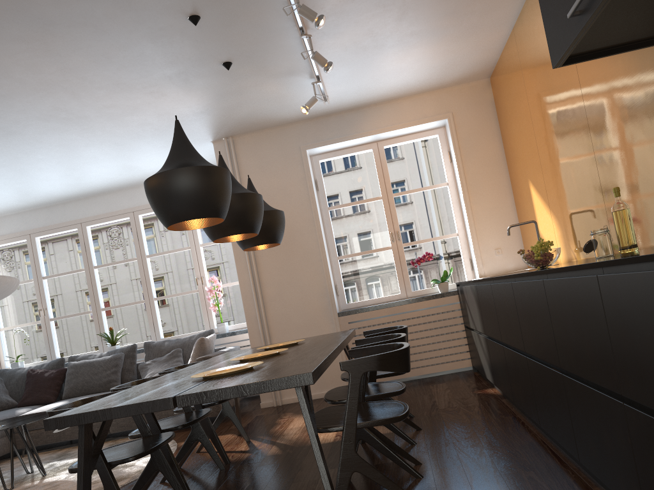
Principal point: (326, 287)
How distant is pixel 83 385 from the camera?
19.8 ft

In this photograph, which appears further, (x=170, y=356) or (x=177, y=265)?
(x=177, y=265)

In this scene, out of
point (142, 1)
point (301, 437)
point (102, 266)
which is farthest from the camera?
point (102, 266)

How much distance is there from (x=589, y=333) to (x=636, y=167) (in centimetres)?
139

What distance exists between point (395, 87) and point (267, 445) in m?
3.42

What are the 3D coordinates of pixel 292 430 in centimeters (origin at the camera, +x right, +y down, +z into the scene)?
(-27, 112, 441)

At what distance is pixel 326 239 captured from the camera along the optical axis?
594 cm

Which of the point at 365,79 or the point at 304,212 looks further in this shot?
the point at 304,212

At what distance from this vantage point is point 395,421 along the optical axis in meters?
2.39

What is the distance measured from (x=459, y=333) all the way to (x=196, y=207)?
3605 millimetres

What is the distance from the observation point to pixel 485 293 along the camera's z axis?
12.7 feet

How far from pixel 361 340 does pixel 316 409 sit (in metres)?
1.88

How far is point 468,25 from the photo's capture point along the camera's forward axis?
4.27 meters

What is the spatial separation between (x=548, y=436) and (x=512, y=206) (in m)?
3.01

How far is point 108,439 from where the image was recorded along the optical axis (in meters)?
5.53

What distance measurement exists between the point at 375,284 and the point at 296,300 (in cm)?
5087

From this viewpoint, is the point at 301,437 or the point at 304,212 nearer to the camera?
the point at 301,437

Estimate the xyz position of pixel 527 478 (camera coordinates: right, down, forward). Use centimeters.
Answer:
(88, 84, 248)

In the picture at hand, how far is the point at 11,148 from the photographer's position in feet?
16.3

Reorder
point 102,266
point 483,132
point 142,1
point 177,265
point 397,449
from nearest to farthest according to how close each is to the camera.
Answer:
point 397,449 < point 142,1 < point 483,132 < point 102,266 < point 177,265

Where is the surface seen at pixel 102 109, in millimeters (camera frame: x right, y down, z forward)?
(-1800, -1429, 4528)

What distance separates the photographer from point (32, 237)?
7.06 meters

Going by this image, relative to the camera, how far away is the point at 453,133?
5.54 metres
